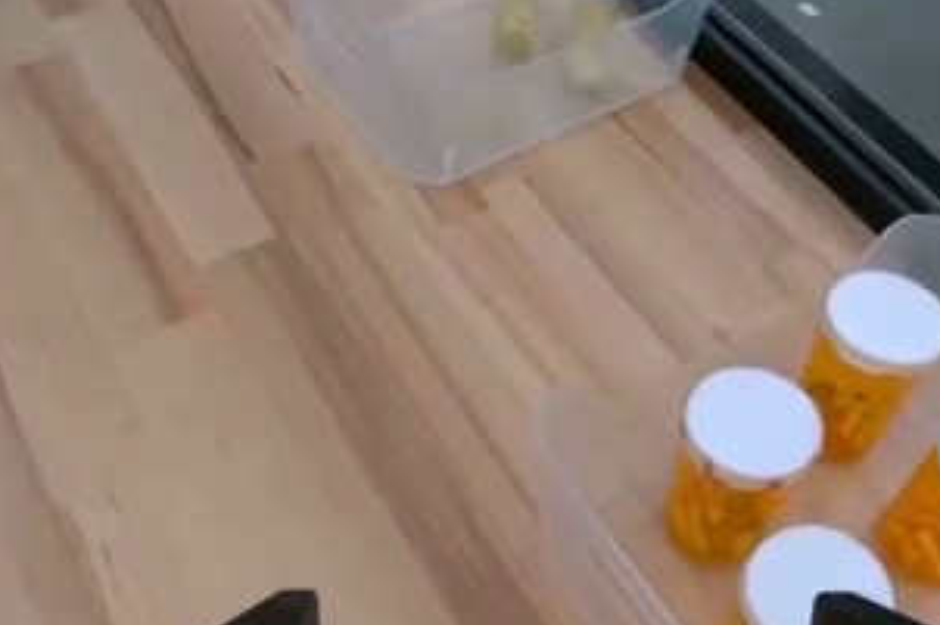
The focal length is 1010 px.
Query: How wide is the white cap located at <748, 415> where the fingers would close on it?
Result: 0.044 m
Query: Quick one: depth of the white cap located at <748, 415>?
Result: 0.335 m
